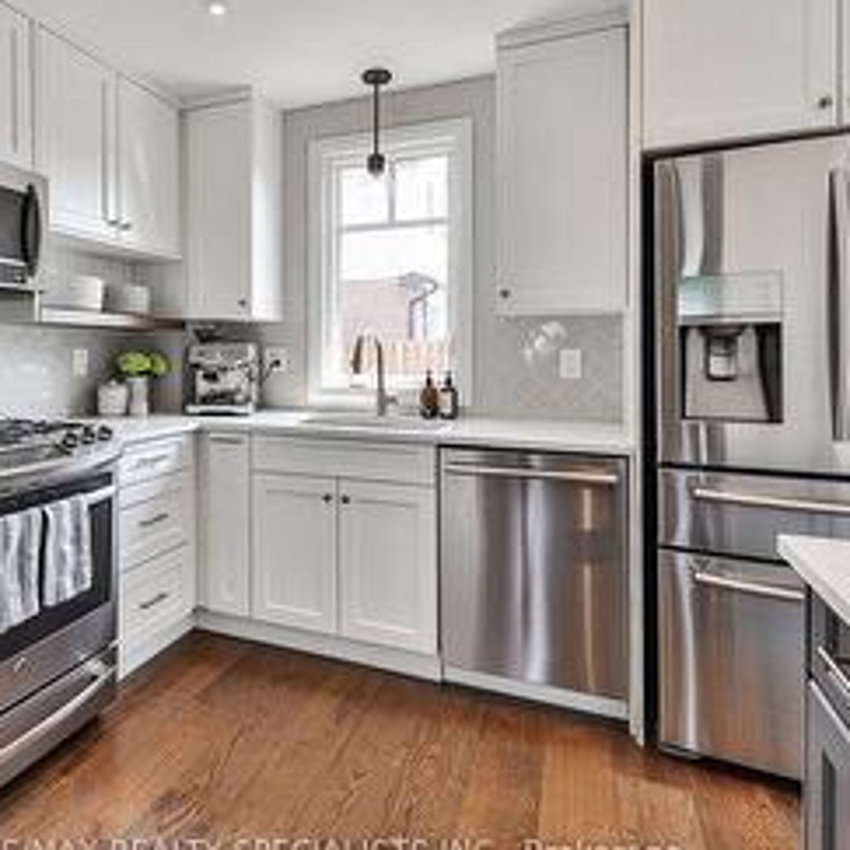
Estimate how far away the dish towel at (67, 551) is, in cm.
210.7
